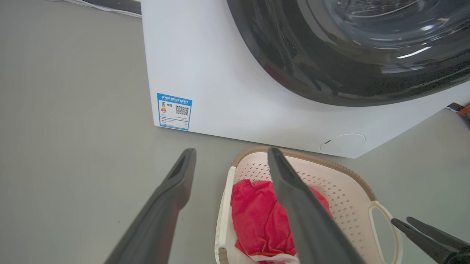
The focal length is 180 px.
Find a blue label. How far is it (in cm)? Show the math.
Location: (174, 111)
Opposite edges: (158, 109), (189, 114)
Span in the image = √((189 − 158)² + (114 − 109)²) = 31 px
True span ≈ 7.2 cm
Depth = focal length × true span / span in the image = 180 × 7.2 / 31 = 41.8 cm
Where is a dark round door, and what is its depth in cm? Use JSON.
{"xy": [330, 55], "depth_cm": 27.5}
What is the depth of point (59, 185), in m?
0.328
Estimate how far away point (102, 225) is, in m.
0.323
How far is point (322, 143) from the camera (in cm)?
50.1
